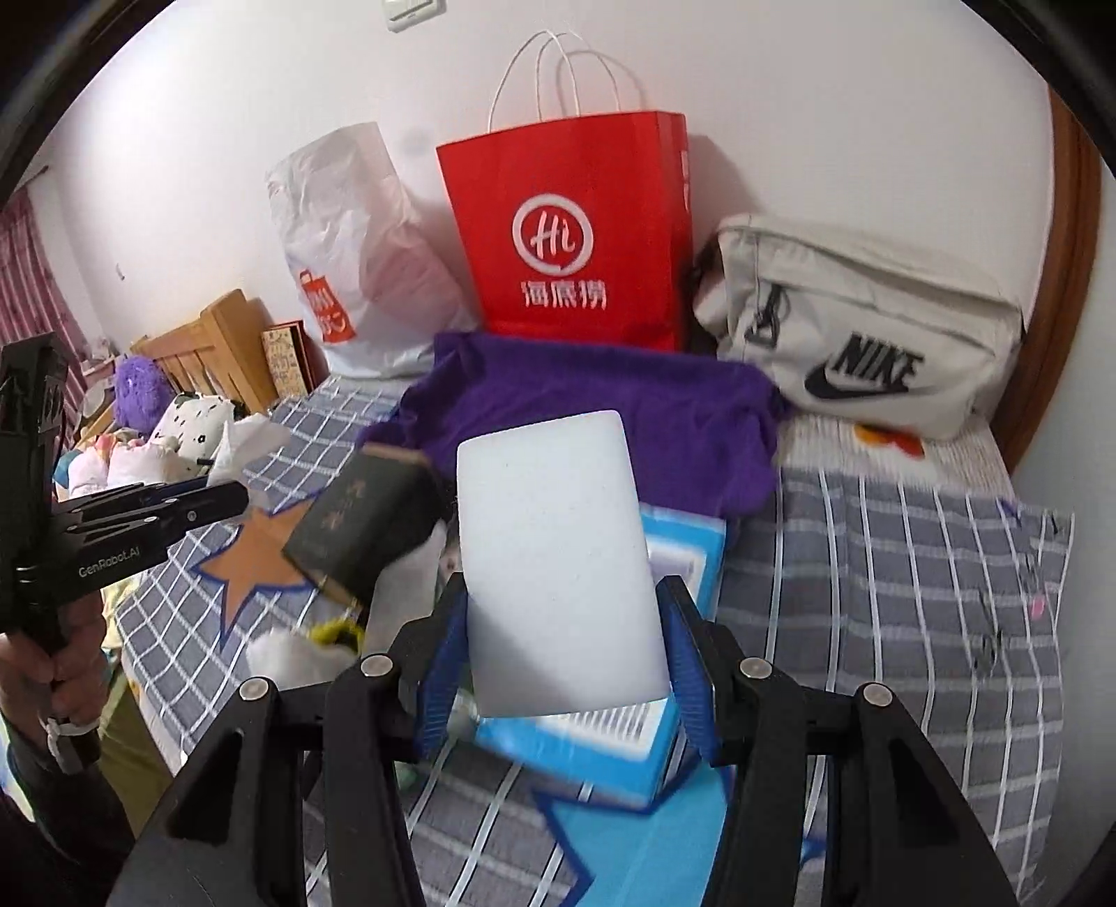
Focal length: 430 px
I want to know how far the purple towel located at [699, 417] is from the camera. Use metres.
Maybe 0.374 m.

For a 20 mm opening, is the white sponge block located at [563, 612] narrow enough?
No

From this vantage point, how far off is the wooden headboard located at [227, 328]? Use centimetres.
70.8 cm or so.

